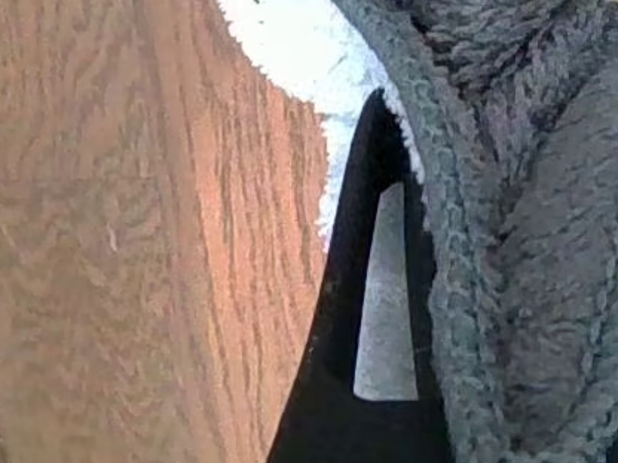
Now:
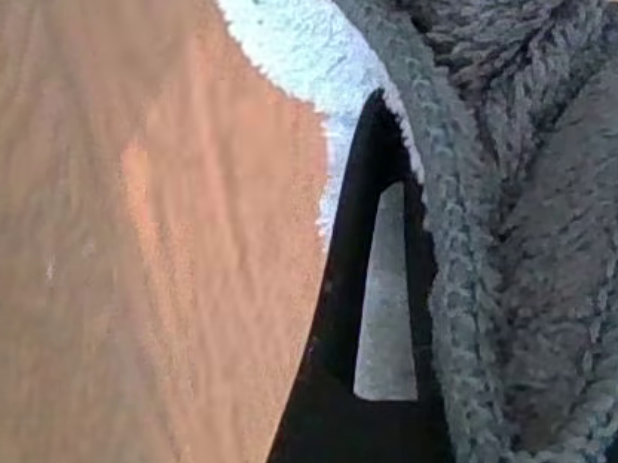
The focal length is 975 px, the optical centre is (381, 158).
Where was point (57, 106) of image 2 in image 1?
[134, 70]
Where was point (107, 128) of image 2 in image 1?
[181, 96]
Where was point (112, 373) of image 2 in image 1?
[164, 358]
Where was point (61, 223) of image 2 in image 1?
[128, 193]
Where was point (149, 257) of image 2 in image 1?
[211, 236]
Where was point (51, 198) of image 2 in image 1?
[120, 166]
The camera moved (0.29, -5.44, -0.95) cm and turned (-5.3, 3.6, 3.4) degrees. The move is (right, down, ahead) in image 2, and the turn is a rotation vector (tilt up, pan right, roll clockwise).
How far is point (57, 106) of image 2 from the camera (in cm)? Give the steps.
In image 1: (134, 70)
Lens distortion: small
Without the rotation = (134, 70) rotated by (5.3, -3.6, -3.4) degrees = (56, -7)
Shift in y = -7 − 106 = -113 px
Pixels from centre = -7 − 158 = -165 px
Depth = (focal length × move down − pixels from centre × move ahead) / shift = (975 × (-5.44) − (-165) × (-0.95)) / (-113) = (-5304 − 156.75) / (-113) = -5460.75 / (-113) = 48.3 cm
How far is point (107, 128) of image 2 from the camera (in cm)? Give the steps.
In image 1: (181, 96)
Lens distortion: small
Without the rotation = (181, 96) rotated by (5.3, -3.6, -3.4) degrees = (108, 17)
Shift in y = 17 − 128 = -111 px
Pixels from centre = 17 − 158 = -141 px
Depth = (focal length × move down − pixels from centre × move ahead) / shift = (975 × (-5.44) − (-141) × (-0.95)) / (-111) = (-5304 − 133.95) / (-111) = -5437.95 / (-111) = 49.0 cm
